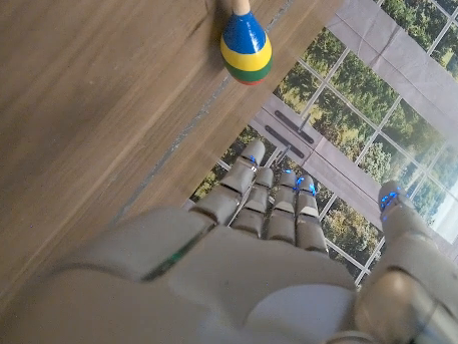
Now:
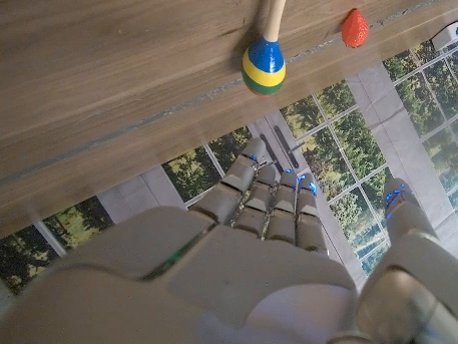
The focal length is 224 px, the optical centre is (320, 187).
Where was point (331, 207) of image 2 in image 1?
[359, 165]
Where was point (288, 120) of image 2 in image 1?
[285, 99]
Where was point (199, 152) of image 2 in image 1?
[217, 171]
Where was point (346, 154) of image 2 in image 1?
[355, 106]
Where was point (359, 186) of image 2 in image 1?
[380, 132]
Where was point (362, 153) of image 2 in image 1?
[371, 98]
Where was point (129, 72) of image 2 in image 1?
[122, 123]
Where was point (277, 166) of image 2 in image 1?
[293, 151]
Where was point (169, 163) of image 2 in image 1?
[196, 193]
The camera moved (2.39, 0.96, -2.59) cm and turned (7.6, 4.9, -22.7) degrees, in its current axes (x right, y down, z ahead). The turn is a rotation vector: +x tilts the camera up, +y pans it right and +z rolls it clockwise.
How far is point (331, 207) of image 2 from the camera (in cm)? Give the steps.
In image 1: (359, 165)
Lens distortion: small
Without the rotation = (359, 165) rotated by (-7.6, -4.9, 22.7) degrees = (340, 207)
Parallax in x = 340 - 331 = 9 px, too small to triangulate
Estimated depth: about 68.3 cm
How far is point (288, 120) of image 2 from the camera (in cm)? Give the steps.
In image 1: (285, 99)
Lens distortion: small, but non-square pixels can throw off triangulation
Estimated depth: about 64.9 cm
